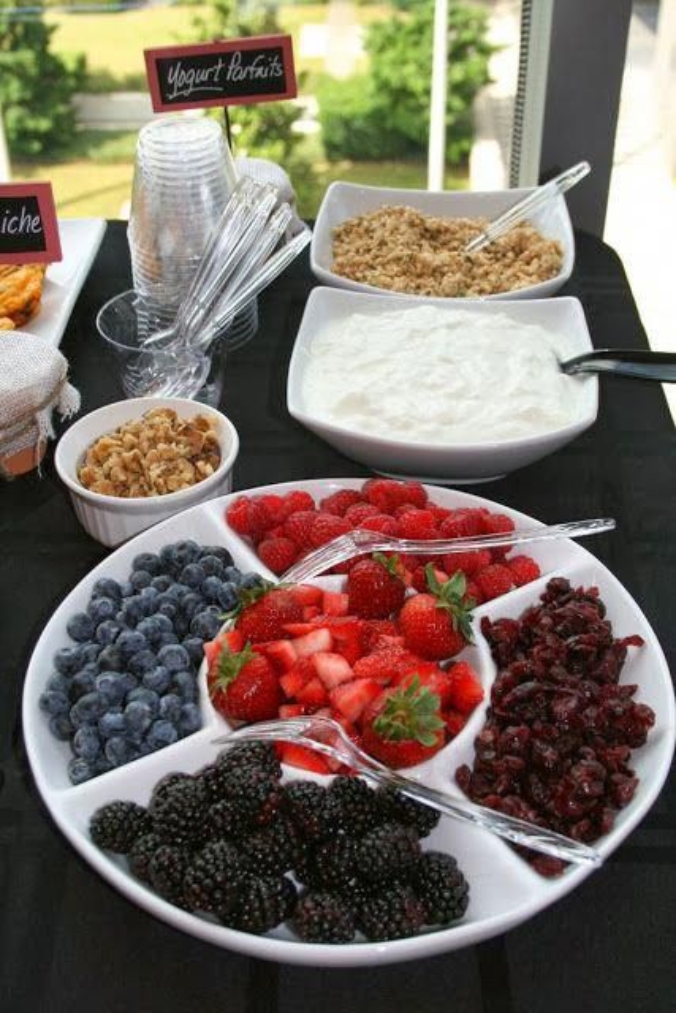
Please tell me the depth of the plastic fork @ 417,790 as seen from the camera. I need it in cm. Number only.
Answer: 80
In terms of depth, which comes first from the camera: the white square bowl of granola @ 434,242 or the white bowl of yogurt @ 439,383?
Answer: white bowl of yogurt
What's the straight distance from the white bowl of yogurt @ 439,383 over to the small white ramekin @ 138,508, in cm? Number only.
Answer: 21
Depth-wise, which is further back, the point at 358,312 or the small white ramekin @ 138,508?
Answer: point at 358,312
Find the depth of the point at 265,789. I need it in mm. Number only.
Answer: 798
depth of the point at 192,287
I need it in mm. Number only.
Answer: 1144
